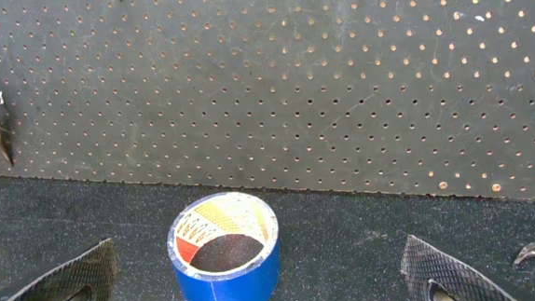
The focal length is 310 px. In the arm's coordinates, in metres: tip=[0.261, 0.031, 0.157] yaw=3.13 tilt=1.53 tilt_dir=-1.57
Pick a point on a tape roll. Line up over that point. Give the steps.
Tape roll: at (223, 233)
Spot straight below the gripper: below the picture
Gap right in the picture ≈ -0.048 m
Gap up in the picture ≈ 0.137 m
Picture right, in the arm's axes = (cos(yaw), sin(yaw)) = (cos(3.13), sin(3.13)) = (-1.000, 0.012)
Picture up, in the arm's axes = (-sin(yaw), cos(yaw)) = (-0.012, -1.000)
Move = gap right × picture right + gap up × picture up = -0.048 × (-1.000, 0.012) + 0.137 × (-0.012, -1.000) = (0.046, -0.138) m
New position = tip + move = (0.261, 0.031) + (0.046, -0.138) = (0.307, -0.107) m
Distance to move = √(0.046² + (-0.138)²) = 0.145 m
Lined up before the move (within 0.02 m)? 0.145 ≥ 0.02, so no
